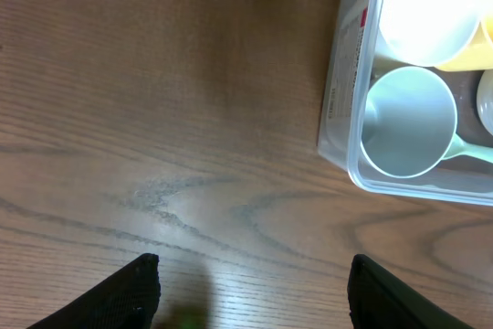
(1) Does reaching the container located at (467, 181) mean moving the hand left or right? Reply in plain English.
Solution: The container located at (467, 181) is positioned to the gripper's right.
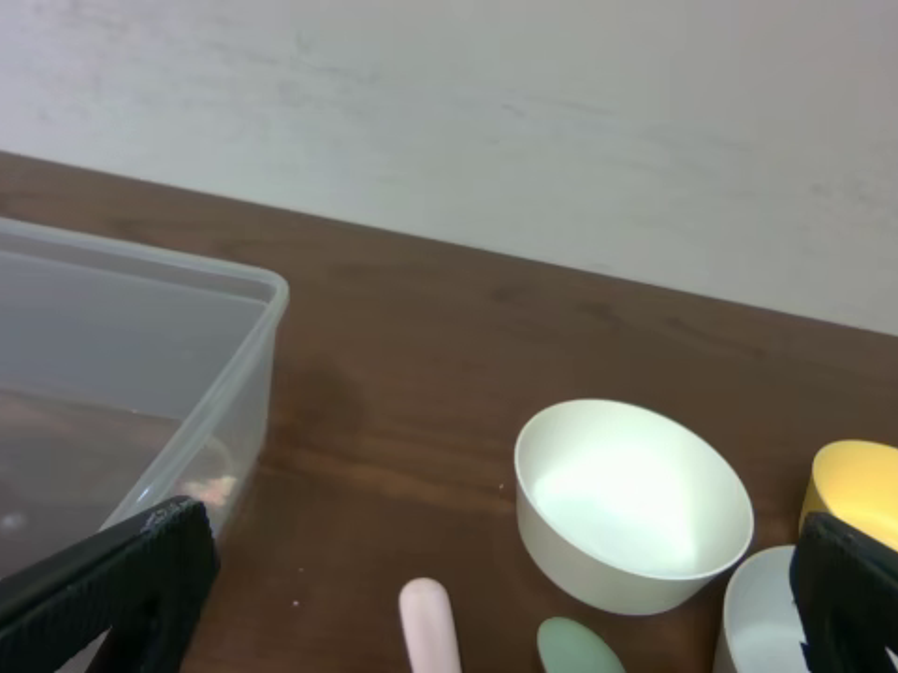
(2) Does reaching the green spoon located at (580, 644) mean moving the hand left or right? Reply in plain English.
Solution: The green spoon located at (580, 644) is positioned to the gripper's right.
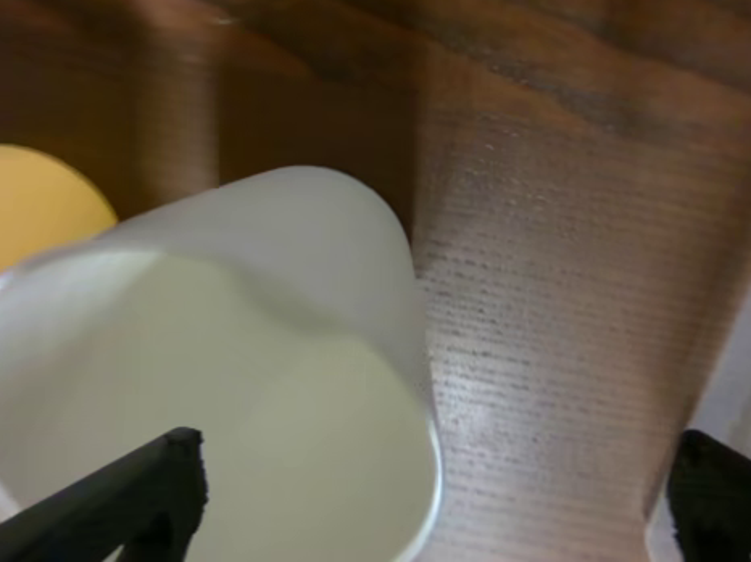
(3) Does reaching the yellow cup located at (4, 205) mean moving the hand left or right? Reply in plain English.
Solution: The yellow cup located at (4, 205) is positioned to the gripper's left.
